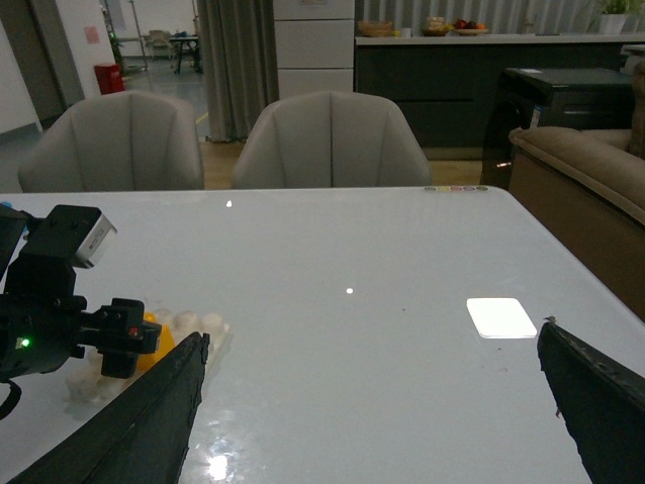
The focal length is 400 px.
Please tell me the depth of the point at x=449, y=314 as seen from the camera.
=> 515 millimetres
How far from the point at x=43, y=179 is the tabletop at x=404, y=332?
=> 978 millimetres
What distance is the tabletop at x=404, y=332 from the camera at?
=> 485 millimetres
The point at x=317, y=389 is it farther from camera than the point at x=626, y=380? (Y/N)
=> Y
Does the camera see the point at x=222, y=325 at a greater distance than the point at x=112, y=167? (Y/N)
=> N
